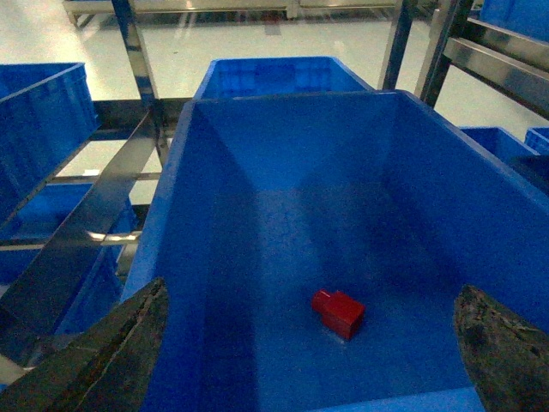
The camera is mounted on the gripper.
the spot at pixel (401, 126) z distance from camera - 549 millimetres.
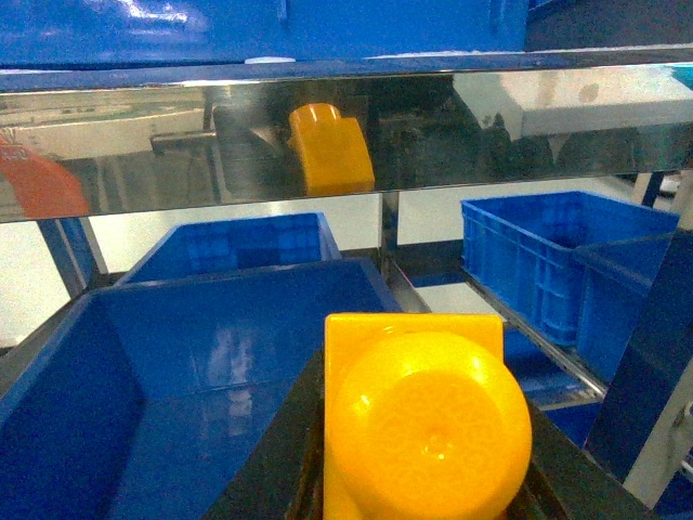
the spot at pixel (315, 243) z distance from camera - 986 millimetres.
